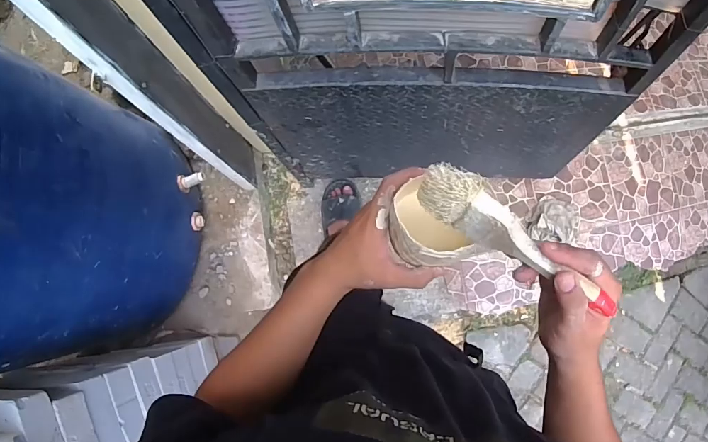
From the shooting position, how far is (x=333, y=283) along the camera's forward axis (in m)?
0.42

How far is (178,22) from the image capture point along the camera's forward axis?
54.6 centimetres

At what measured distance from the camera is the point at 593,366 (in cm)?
32.8

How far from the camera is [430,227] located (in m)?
0.43

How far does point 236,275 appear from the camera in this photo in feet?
4.69

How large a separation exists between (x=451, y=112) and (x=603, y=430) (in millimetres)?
662

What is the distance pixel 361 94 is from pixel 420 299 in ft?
2.69

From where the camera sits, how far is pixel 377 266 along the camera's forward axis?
40.3 cm

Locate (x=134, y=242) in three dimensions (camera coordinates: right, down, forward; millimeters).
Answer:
(-562, 59, 1012)

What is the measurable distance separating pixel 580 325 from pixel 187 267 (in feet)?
4.30

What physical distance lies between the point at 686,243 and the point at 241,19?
5.376 ft

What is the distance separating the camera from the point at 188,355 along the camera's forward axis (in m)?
1.22

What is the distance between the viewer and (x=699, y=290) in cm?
129.8

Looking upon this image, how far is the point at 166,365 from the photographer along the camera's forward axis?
1085 millimetres

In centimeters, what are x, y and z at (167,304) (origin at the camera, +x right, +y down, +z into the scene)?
(-63.7, 28.3, 137.0)

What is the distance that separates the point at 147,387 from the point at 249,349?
2.500 ft

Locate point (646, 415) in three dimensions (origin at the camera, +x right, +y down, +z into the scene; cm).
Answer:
(109.1, 76.1, 126.2)
